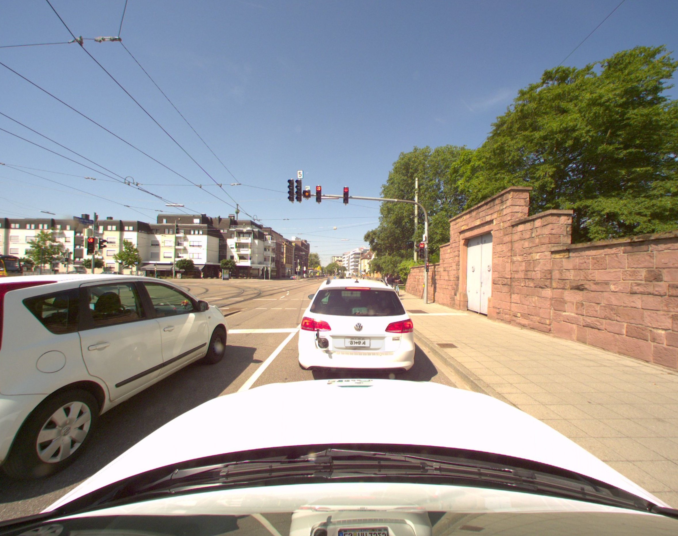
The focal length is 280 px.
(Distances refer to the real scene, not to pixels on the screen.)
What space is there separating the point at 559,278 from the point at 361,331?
5181 mm

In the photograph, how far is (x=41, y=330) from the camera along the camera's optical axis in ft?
7.28

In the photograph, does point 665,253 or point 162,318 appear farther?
point 665,253

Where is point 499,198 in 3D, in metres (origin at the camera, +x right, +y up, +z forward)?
(4.88, 2.09, 8.41)

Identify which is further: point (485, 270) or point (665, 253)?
point (485, 270)

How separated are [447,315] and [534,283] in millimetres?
3352

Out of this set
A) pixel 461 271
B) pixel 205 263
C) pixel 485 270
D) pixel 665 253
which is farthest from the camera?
pixel 205 263

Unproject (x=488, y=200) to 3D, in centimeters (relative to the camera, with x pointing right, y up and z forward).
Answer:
(490, 219, 908)

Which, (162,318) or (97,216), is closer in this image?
(162,318)

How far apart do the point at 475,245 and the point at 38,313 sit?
1145 cm

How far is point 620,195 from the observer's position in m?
11.5

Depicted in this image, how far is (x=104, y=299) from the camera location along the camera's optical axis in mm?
3064

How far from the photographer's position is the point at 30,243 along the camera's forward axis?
175ft

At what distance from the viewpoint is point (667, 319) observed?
3932 millimetres

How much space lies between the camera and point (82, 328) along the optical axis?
246 centimetres

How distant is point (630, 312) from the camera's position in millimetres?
4447

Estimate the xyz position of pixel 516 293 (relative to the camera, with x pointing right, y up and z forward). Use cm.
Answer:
(486, -69, 751)

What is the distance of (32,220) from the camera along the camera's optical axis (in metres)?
64.0

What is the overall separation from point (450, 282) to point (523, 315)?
522cm

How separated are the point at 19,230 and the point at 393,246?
84.2 metres

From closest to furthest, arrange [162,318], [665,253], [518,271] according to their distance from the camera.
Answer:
1. [162,318]
2. [665,253]
3. [518,271]

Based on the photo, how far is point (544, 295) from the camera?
6407mm

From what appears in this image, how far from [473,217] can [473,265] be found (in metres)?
1.82
